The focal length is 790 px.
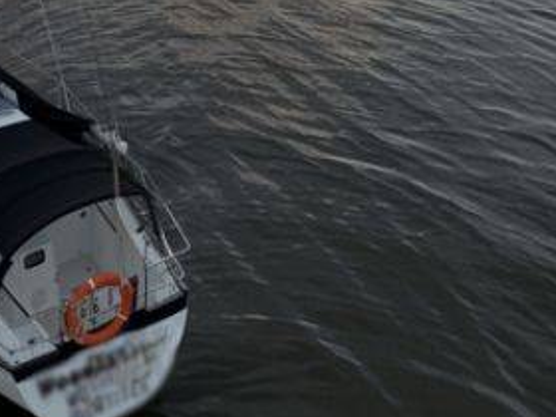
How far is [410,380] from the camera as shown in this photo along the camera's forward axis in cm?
1523

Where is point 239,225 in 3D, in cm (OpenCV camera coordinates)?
(-94, 38, 1908)

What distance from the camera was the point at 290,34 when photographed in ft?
89.3

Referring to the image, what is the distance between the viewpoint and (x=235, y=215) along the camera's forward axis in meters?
19.4

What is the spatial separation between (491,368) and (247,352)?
4709mm

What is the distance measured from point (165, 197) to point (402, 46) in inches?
420

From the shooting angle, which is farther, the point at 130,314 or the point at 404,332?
the point at 404,332

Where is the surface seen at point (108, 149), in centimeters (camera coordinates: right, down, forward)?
(-329, -115, 1516)

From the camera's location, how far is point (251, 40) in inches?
1064

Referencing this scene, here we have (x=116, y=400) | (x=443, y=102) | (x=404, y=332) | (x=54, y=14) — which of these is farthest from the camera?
(x=54, y=14)

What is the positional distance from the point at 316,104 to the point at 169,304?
1158cm

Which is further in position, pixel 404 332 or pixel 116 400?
pixel 404 332

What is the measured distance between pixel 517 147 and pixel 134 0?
15.5m

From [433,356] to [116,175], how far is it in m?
7.17

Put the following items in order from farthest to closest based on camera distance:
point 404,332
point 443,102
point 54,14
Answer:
point 54,14
point 443,102
point 404,332

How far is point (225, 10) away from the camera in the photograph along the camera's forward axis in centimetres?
2890

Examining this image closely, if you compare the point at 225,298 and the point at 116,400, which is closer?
the point at 116,400

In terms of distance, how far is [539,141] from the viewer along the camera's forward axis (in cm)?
2177

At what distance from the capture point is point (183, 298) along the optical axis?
13638 millimetres

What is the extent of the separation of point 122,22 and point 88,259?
15.2m

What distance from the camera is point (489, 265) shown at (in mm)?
17846

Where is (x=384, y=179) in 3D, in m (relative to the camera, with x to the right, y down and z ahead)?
(2.73, -0.77, 20.45)

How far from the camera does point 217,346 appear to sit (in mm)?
15790
